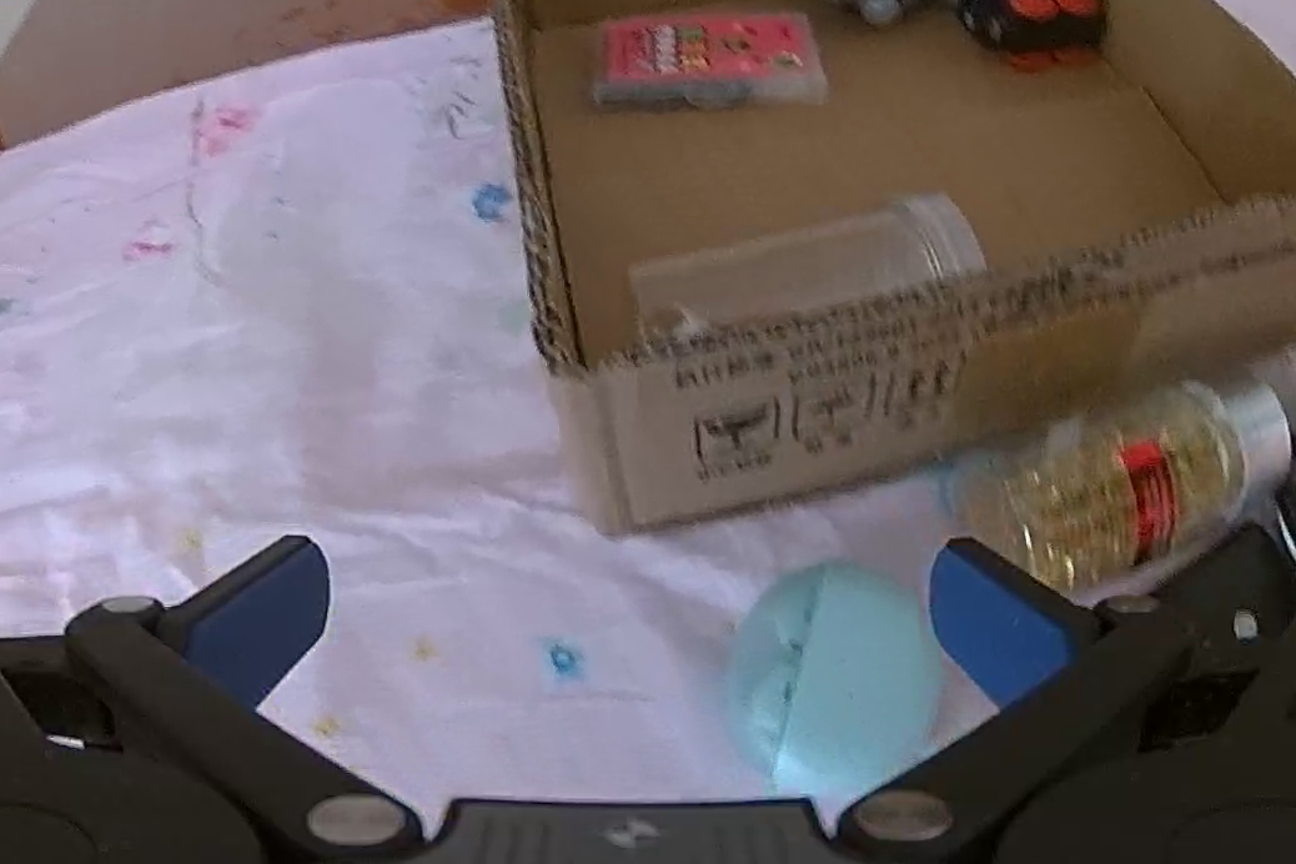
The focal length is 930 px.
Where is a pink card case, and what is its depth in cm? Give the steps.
Pixel: (711, 63)
Edge pixels: (599, 59), (819, 59)
Size in pixels = 819 − 599 = 220 px
Physical size ≈ 8.5 cm
Distance from the camera = focal length × physical size / size in pixels = 930 × 8.5 / 220 = 35.9 cm
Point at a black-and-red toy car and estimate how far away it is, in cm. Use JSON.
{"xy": [1029, 13], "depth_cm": 32.7}
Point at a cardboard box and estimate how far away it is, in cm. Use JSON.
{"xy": [967, 362], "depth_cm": 21.4}
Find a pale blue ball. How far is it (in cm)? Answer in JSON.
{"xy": [835, 681], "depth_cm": 19.6}
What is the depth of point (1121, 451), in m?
0.200
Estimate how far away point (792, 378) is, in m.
0.203
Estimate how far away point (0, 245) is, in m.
0.352
